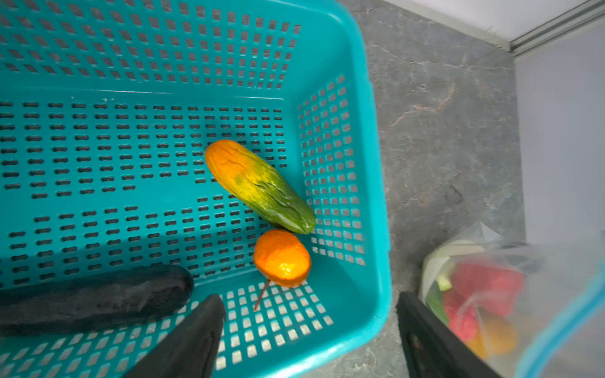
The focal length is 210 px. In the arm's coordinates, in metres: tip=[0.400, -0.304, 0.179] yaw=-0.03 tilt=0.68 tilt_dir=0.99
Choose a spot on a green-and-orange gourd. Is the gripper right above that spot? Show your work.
Green-and-orange gourd: pixel (258, 186)
Going straight down, the gripper lands at: (255, 255)
Gap right in the image ≈ 0.001 m
Gap up in the image ≈ 0.062 m
Image right, in the arm's axes = (cos(yaw), sin(yaw)) = (cos(-0.03), sin(-0.03)) = (1.000, -0.030)
Image up, in the arm's axes = (-sin(yaw), cos(yaw)) = (0.030, 1.000)
Move = gap right · image right + gap up · image up = 0.001 · (1.000, -0.030) + 0.062 · (0.030, 1.000) = (0.003, 0.062) m
New position = tip + move = (0.400, -0.304) + (0.003, 0.062) = (0.403, -0.242) m
Distance to move = √(0.003² + 0.062²) = 0.062 m
Lined up (within 0.02 m)? 0.062 ≥ 0.02, so no
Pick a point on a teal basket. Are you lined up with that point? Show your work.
Teal basket: pixel (376, 196)
Going straight down, the gripper lands at: (255, 255)
Gap right in the image ≈ 0.090 m
Gap up in the image ≈ 0.052 m
Image right, in the arm's axes = (cos(yaw), sin(yaw)) = (cos(-0.03), sin(-0.03)) = (1.000, -0.030)
Image up, in the arm's axes = (-sin(yaw), cos(yaw)) = (0.030, 1.000)
Move = gap right · image right + gap up · image up = 0.090 · (1.000, -0.030) + 0.052 · (0.030, 1.000) = (0.092, 0.049) m
New position = tip + move = (0.400, -0.304) + (0.092, 0.049) = (0.492, -0.255) m
Distance to move = √(0.092² + 0.049²) = 0.104 m
Lined up (within 0.02 m)? 0.104 ≥ 0.02, so no
